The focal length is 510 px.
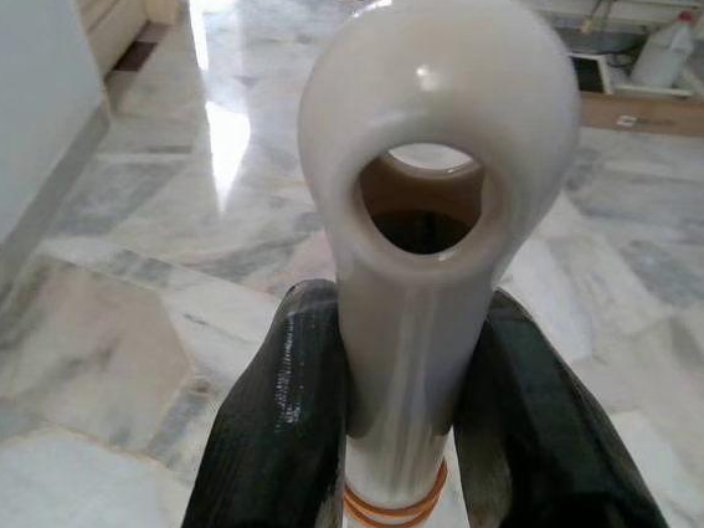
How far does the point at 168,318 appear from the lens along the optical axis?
0.974 meters

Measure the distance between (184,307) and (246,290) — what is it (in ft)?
0.409

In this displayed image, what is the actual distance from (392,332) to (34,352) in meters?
1.029

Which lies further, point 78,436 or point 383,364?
point 78,436

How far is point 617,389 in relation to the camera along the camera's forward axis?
92.7cm

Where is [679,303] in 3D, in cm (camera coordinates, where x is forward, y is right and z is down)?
(108.8, 71.3, 8.6)

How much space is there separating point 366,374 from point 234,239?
1.099m

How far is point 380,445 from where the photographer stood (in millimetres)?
86

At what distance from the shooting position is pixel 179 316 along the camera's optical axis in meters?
0.980

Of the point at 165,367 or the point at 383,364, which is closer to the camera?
the point at 383,364

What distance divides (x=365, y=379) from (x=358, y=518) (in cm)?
4.8

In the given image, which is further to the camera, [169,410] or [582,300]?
[582,300]

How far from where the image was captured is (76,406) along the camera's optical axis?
851 millimetres

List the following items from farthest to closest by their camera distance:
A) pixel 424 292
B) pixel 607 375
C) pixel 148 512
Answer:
1. pixel 607 375
2. pixel 148 512
3. pixel 424 292

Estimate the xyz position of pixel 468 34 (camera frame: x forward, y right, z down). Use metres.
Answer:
(0.072, 0.017, -0.033)

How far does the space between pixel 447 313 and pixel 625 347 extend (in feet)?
3.550

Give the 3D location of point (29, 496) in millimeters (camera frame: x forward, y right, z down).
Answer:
(771, -491, 353)

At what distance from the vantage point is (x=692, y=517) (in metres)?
0.787

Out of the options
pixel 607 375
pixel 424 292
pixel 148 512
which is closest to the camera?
pixel 424 292

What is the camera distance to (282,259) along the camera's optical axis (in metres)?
1.104

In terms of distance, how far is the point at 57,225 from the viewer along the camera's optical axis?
1.131 meters

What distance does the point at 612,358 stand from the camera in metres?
0.974

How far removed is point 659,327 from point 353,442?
45.32 inches
